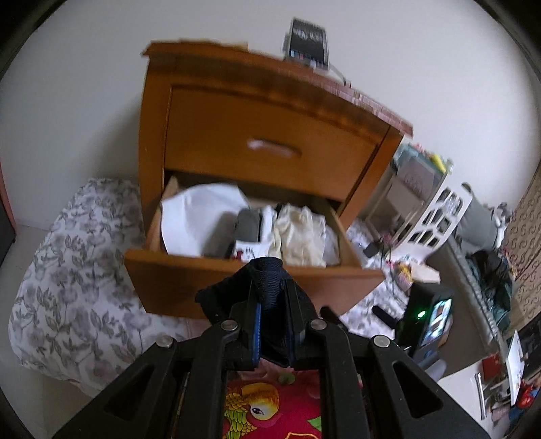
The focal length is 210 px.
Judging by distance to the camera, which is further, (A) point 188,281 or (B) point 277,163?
(B) point 277,163

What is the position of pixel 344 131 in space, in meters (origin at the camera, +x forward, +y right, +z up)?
(0.328, 0.137, 0.182)

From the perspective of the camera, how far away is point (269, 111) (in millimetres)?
291

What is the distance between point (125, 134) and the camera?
0.570 m

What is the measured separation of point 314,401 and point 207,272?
0.699ft

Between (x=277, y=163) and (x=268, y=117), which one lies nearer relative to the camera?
(x=268, y=117)

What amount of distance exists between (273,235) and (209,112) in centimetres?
22.8

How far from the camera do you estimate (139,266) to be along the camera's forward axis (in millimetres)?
202

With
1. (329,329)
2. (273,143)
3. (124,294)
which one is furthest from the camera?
(124,294)

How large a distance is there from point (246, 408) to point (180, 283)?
0.173 meters

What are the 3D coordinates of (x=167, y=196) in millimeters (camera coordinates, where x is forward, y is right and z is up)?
(336, -183, 65)

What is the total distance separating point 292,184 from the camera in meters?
0.398

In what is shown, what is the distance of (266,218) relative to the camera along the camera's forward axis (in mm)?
341

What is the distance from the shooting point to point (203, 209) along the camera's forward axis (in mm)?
343

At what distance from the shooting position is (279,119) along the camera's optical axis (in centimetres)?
30.3

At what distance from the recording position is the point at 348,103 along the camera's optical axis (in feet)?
0.940

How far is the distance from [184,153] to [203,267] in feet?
0.702
